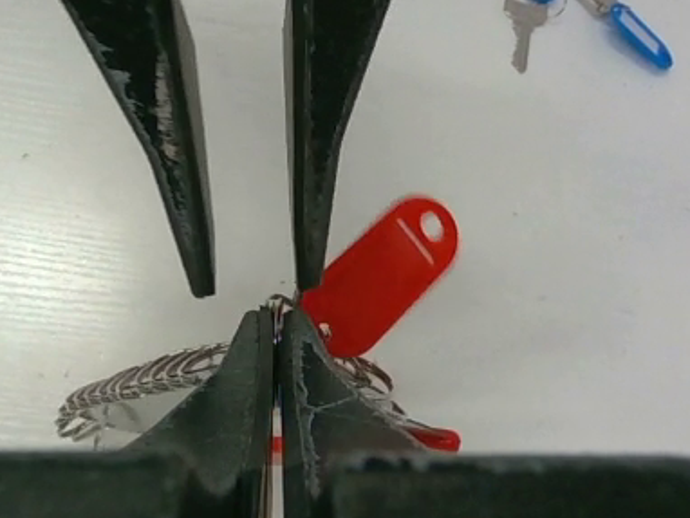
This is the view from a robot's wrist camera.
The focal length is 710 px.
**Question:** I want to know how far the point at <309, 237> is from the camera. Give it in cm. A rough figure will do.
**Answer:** The depth is 14 centimetres.

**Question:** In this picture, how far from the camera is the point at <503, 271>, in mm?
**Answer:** Maybe 344 millimetres.

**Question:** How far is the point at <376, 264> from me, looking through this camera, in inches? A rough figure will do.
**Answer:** About 7 inches.

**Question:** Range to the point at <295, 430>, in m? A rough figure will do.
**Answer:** That's 0.09 metres.

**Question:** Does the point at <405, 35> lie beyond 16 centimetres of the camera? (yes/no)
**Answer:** Yes

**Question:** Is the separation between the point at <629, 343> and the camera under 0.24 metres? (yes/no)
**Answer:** No

